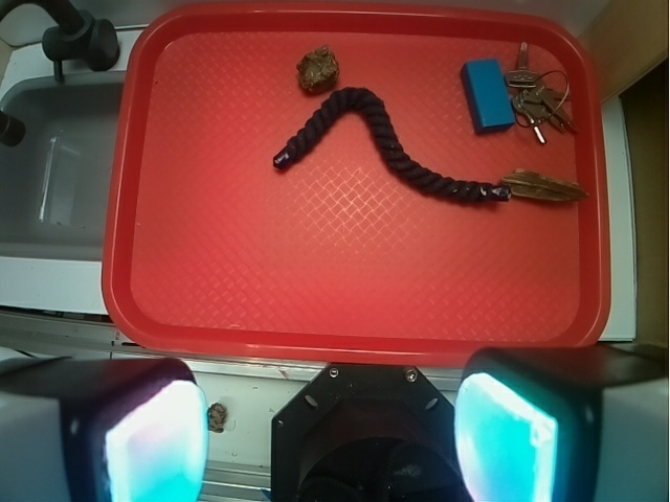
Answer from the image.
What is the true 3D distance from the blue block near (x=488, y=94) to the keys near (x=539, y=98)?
The blue block near (x=488, y=94) and the keys near (x=539, y=98) sit about 0.051m from each other.
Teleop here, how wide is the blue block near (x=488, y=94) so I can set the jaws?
Measured across, the blue block near (x=488, y=94) comes to 0.033m.
